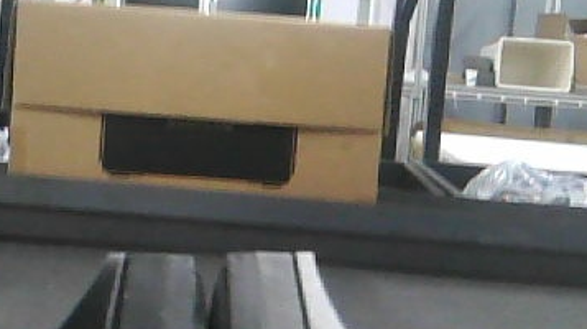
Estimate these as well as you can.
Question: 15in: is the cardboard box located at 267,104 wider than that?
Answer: no

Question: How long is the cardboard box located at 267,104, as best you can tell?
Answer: 18.1in

